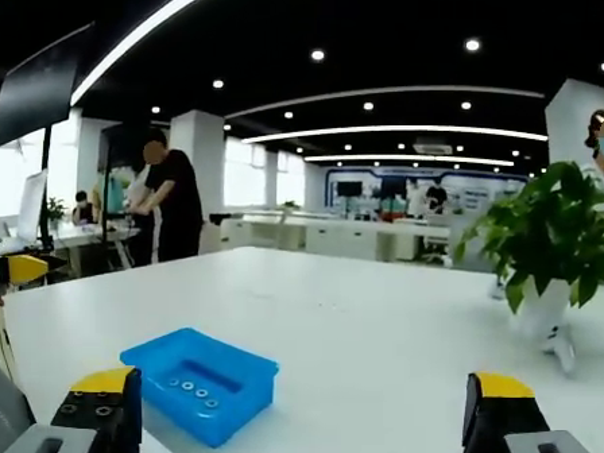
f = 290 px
> 400cm: is the spot at pixel (86, 58) farther than that from the camera? Write 1 for yes and 0 for no.
0
> Find any container and give the pixel. (Use 'unknown' if it's out of view.)
(224, 421)
> closest to cam between the spot at pixel (308, 375) and the spot at pixel (217, 117)?
The spot at pixel (308, 375) is closer to the camera.
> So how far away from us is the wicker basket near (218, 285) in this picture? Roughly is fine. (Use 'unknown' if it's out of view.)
unknown
